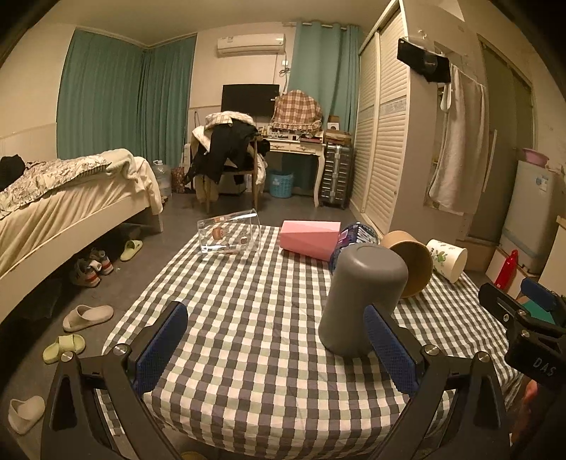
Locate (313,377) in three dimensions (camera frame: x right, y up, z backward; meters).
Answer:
(0.035, -0.123, -0.168)

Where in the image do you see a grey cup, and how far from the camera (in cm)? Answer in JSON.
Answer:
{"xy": [361, 297], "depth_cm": 16.3}

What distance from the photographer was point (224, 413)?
13.1 centimetres

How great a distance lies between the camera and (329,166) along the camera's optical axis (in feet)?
7.207

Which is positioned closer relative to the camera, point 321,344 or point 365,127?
point 321,344

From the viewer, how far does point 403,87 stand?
3.372 feet

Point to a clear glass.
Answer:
(230, 235)

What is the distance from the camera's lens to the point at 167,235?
1524 millimetres

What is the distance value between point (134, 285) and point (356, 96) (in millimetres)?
2894

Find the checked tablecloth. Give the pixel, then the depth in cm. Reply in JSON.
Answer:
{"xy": [255, 318], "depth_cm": 23.6}

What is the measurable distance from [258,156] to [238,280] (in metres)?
1.743

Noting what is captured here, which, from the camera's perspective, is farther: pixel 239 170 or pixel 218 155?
pixel 239 170

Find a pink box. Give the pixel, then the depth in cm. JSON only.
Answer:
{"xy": [310, 240], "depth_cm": 34.4}

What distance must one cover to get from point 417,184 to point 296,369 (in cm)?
132.9

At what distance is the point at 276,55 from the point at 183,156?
185.1cm

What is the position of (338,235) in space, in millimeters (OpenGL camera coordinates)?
(97, 10, -327)

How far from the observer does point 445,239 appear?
120.2cm

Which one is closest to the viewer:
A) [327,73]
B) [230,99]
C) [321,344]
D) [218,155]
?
[321,344]

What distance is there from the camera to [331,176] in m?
2.234

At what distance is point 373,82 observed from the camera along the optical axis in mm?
1531

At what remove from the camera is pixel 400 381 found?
0.202 ft
